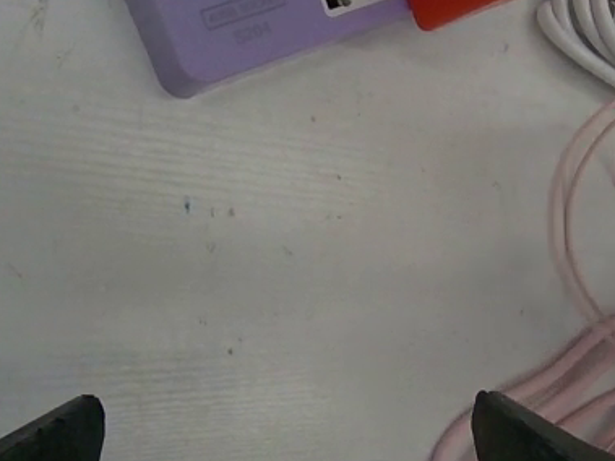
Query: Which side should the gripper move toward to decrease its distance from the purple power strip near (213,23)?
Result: left
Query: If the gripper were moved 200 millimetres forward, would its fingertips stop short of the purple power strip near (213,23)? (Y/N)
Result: N
